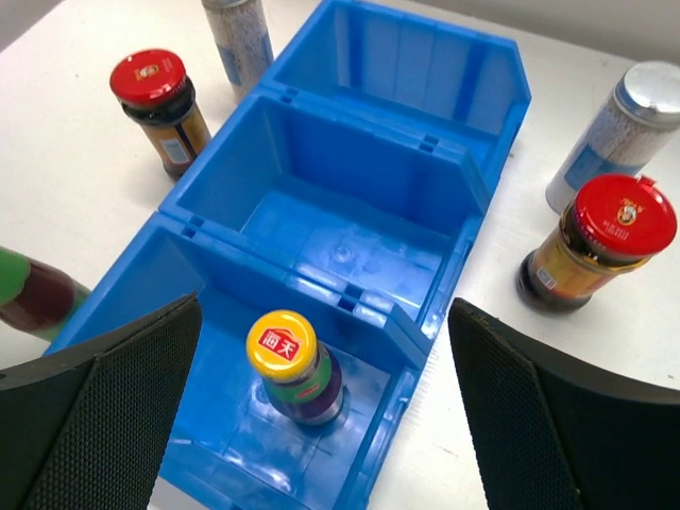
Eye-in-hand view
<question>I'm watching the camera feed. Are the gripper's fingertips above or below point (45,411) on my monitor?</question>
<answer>above</answer>
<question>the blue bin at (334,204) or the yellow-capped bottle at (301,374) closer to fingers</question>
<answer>yellow-capped bottle</answer>
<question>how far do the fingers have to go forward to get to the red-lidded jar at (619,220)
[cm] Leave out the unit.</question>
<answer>11.9</answer>
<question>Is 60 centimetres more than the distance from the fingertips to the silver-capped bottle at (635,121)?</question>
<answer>yes</answer>
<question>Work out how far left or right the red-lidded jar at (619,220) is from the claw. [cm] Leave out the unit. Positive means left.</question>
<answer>-19.6</answer>
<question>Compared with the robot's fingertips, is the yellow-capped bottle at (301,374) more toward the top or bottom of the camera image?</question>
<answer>bottom</answer>
